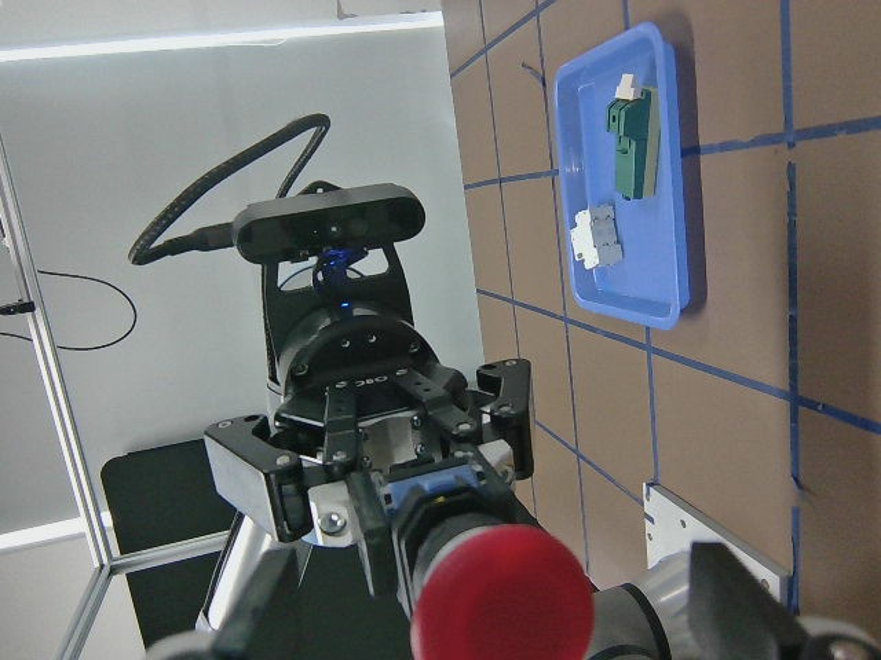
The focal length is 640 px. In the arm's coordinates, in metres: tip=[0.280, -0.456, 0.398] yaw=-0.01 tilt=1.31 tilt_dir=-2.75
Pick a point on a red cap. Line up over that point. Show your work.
Red cap: pixel (510, 597)
Spot straight below the gripper: (490, 560)
Gap right in the image ~ 0.025 m
Gap up in the image ~ 0.018 m (measured parallel to the ground, though from here the point appears below the landing spot)
Image right, in the arm's axes = (cos(yaw), sin(yaw)) = (cos(-0.01), sin(-0.01)) = (1.000, -0.010)
Image up, in the arm's axes = (-sin(yaw), cos(yaw)) = (0.010, 1.000)
Move = gap right * image right + gap up * image up = 0.025 * (1.000, -0.010) + 0.018 * (0.010, 1.000) = (0.025, 0.018) m
Target = tip + move = (0.280, -0.456) + (0.025, 0.018) = (0.305, -0.438) m
Distance to move = sqrt(0.025**2 + 0.018**2) = 0.031 m
Lined up to begin with (within 0.02 m)? 0.031 >= 0.02, so no
